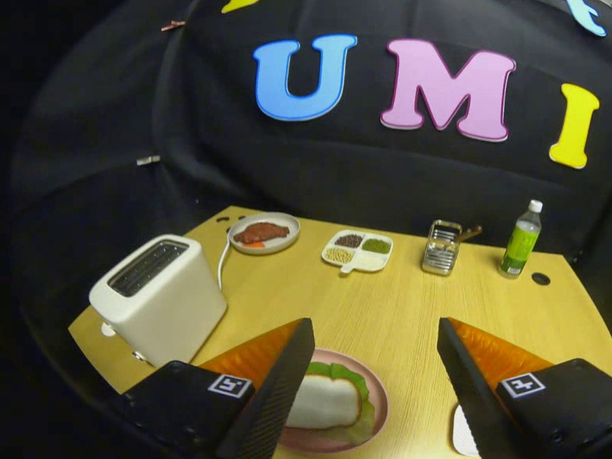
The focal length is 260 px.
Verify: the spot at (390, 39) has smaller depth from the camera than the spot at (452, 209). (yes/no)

Yes.

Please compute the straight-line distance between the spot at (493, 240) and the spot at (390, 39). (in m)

0.730 m.

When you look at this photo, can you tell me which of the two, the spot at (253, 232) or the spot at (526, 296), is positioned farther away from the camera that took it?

The spot at (253, 232).

